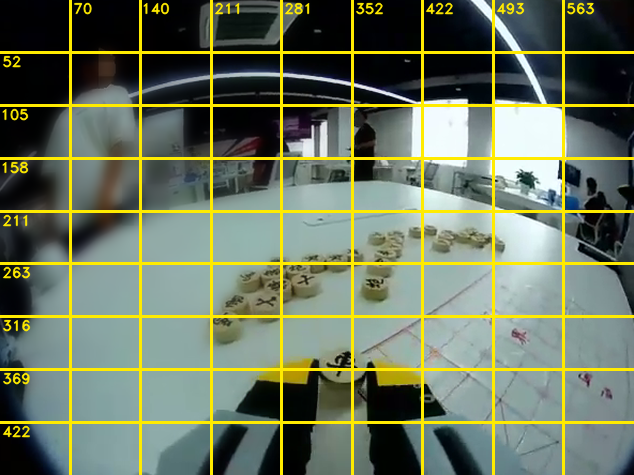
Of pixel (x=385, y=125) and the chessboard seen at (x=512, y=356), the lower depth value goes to the chessboard seen at (x=512, y=356).
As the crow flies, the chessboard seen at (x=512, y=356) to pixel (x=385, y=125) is 6.758 m.
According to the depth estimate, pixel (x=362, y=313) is 0.179 m from the camera.
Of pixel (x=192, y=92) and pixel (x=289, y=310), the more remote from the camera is pixel (x=192, y=92).
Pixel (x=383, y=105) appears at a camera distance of 5.489 m.
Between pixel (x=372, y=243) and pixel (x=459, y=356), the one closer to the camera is pixel (x=459, y=356).
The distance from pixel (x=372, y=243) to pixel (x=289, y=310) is 0.178 m.
